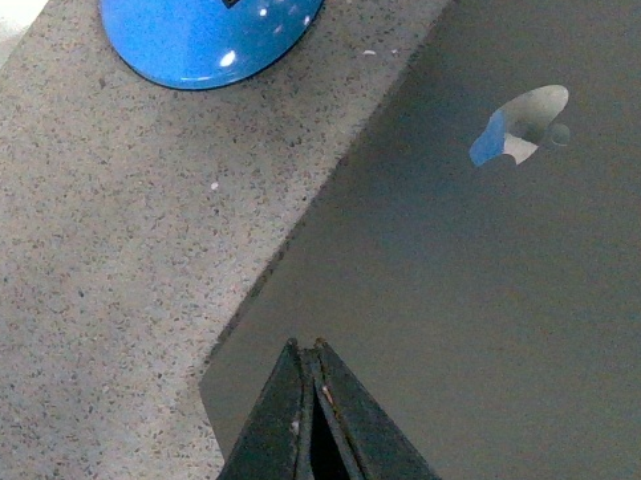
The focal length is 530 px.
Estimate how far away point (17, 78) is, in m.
0.341
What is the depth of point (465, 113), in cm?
25.3
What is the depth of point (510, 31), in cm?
25.5
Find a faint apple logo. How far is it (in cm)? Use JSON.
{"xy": [523, 126], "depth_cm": 24.3}
